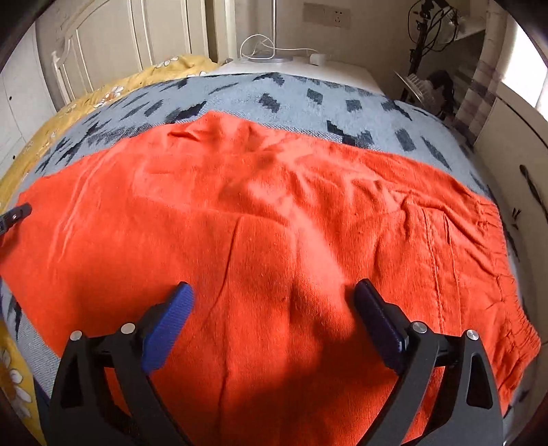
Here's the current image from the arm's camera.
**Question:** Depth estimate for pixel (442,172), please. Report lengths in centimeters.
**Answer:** 15.3 centimeters

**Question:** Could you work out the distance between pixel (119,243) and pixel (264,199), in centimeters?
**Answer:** 11.1 centimeters

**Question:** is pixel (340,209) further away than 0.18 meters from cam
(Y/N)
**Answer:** N

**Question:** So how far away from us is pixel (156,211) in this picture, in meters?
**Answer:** 0.136 meters

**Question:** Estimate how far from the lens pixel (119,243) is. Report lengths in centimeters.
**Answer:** 12.3 centimeters

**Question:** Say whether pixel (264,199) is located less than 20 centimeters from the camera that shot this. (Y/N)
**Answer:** Y

